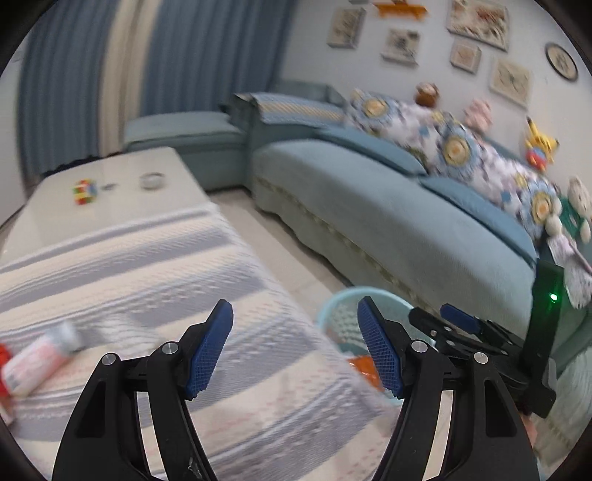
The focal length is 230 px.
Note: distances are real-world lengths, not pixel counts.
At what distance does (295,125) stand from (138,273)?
3.687ft

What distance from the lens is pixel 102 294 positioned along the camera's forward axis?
9.96 inches

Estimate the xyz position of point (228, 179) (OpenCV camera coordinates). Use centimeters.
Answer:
(-42.1, -41.0, 134.6)

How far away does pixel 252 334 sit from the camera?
0.915 ft

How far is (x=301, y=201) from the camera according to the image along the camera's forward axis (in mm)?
1007

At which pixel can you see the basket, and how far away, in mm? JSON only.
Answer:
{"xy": [333, 307], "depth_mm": 438}

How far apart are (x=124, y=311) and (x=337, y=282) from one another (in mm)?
831

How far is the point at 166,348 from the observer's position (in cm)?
6.6

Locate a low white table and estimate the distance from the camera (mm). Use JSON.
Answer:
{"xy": [111, 174], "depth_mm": 583}

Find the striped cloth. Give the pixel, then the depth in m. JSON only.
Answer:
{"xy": [148, 266], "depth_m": 0.325}

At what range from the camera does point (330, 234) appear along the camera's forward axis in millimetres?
923

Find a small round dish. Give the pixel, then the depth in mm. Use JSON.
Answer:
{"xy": [152, 181], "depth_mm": 541}

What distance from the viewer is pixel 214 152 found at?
3.801ft

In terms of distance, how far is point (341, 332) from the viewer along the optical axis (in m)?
0.54

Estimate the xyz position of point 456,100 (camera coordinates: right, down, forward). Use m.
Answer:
(1.028, -0.932, 0.967)

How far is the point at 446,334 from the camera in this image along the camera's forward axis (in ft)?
0.48

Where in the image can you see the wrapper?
(365, 366)

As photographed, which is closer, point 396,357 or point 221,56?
point 396,357

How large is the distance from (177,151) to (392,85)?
4.972 ft

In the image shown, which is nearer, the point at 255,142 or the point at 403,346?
the point at 403,346

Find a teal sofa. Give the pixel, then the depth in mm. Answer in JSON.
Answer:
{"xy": [407, 229], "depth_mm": 658}

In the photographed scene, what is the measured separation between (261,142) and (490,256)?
118.4cm

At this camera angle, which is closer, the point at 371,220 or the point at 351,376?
the point at 351,376
